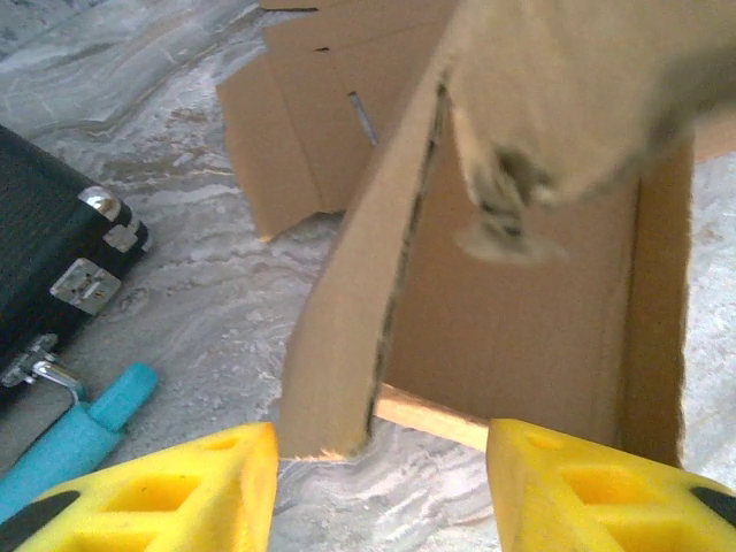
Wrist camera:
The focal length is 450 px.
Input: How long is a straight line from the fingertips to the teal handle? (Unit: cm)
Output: 22.1 centimetres.
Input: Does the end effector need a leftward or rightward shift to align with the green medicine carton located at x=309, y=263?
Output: No green medicine carton in this image.
